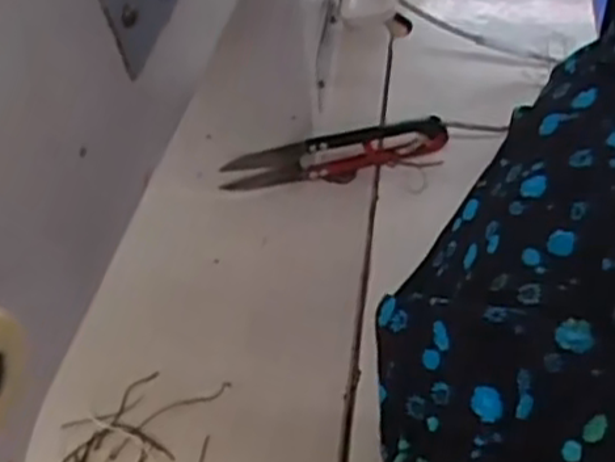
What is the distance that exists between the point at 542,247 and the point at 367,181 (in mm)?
125

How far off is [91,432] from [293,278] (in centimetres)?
10.1

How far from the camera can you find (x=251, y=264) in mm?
370

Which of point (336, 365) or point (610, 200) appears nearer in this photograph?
point (610, 200)

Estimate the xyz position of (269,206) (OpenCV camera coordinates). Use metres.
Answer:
(-0.017, -0.011, 0.387)

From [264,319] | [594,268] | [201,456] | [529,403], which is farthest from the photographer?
[264,319]

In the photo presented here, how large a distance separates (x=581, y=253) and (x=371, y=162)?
14.1 cm

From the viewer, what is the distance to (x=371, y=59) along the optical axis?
1.432 feet

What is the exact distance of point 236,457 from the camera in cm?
31.2

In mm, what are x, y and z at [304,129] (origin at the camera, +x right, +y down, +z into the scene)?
(-1, -45, 380)

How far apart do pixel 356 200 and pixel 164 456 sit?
14.4cm

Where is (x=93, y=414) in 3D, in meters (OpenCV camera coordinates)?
(-0.079, 0.068, 0.322)

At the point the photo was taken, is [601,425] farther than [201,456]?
No

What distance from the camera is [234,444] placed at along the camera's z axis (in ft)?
1.03

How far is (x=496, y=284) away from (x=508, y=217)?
31mm

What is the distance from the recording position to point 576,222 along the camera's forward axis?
288 millimetres

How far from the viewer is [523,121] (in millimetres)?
345

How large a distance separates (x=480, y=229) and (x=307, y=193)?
102 mm

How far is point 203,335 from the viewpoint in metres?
0.35

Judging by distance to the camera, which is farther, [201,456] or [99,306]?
[99,306]

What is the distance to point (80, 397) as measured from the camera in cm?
32.5

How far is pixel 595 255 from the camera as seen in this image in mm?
279

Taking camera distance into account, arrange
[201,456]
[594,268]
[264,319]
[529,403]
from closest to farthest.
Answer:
[529,403], [594,268], [201,456], [264,319]
